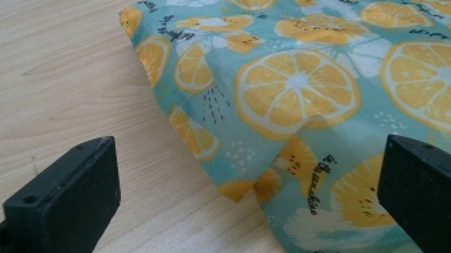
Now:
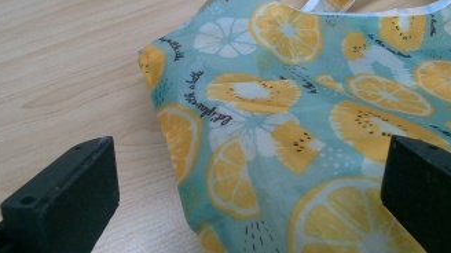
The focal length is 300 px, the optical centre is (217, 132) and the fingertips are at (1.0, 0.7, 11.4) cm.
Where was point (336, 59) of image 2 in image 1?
[290, 6]
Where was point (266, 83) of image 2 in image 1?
[226, 18]
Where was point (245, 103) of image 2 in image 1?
[206, 27]
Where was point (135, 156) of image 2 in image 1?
[121, 105]
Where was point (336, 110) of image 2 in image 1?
[280, 23]
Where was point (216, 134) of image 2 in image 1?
[182, 45]
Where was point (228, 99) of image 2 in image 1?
[192, 27]
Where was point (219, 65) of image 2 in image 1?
[187, 12]
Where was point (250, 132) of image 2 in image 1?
[208, 38]
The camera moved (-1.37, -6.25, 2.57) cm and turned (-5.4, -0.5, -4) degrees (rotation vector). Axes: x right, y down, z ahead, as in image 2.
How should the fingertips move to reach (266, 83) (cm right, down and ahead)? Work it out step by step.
Same point in image 1: (226, 18)
Lens distortion: small
Corrected for the turn = (226, 18) rotated by (5.4, 0.5, 4) degrees = (238, -15)
Parallax in y = -15 − 83 = -98 px
Pixels from centre = -15 − 132 = -147 px
Depth = (focal length × move down − pixels from centre × move ahead) / parallax = (300 × (-6.25) − (-147) × 2.57) / (-98) = (-1875 − (-377.79)) / (-98) = -1497.21 / (-98) = 15.3 cm
Right of the camera = (x − centre x) × depth / focal length = (266 − 217) × 15.3 / 300 = 2.5 cm
Down from the camera = (y − centre y) × depth / focal length = (83 − 132) × 15.3 / 300 = -2.5 cm
From the fingertips = (right, down, depth) − fingertips = (2.5, -2.5, 15.3) − (1.0, 0.7, 11.4) = (1.5, -3.2, 3.9) cm
Between the fingers? no
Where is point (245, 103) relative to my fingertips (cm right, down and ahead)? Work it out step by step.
Same point in image 1: (206, 27)
Lens distortion: small
Corrected for the turn = (206, 27) rotated by (5.4, 0.5, 4) degrees = (217, -6)
Parallax in y = -6 − 103 = -109 px
Pixels from centre = -6 − 132 = -138 px
Depth = (focal length × move down − pixels from centre × move ahead) / parallax = (300 × (-6.25) − (-138) × 2.57) / (-109) = (-1875 − (-354.66)) / (-109) = -1520.34 / (-109) = 13.9 cm
Right of the camera = (x − centre x) × depth / focal length = (245 − 217) × 13.9 / 300 = 1.3 cm
Down from the camera = (y − centre y) × depth / focal length = (103 − 132) × 13.9 / 300 = -1.3 cm
From the fingertips = (right, down, depth) − fingertips = (1.3, -1.3, 13.9) − (1.0, 0.7, 11.4) = (0.3, -2.0, 2.5) cm
Between the fingers? no
